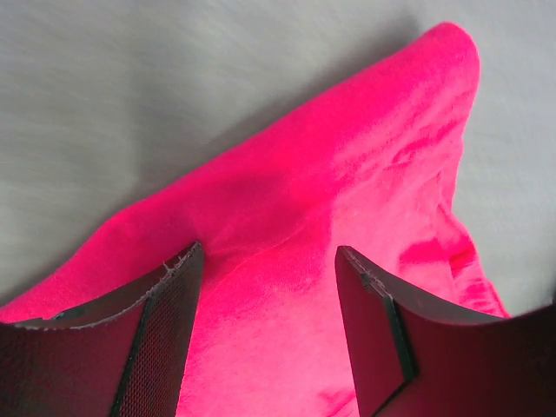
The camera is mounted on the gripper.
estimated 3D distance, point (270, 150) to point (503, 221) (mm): 201
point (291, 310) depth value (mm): 174
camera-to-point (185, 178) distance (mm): 137
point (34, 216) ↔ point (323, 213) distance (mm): 114
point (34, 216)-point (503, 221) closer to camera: point (34, 216)
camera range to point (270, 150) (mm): 141
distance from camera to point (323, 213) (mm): 158
